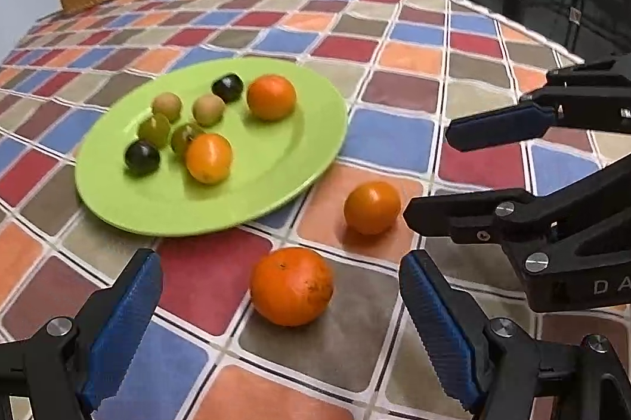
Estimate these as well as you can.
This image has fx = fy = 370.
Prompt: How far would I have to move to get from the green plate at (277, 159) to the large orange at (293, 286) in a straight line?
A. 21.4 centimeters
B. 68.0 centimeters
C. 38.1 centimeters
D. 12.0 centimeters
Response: D. 12.0 centimeters

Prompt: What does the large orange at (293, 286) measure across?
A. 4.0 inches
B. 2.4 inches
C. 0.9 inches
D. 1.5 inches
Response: D. 1.5 inches

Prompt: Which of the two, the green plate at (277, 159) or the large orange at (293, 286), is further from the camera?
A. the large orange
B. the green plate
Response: B. the green plate

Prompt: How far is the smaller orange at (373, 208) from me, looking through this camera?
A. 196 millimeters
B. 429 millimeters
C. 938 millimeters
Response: A. 196 millimeters

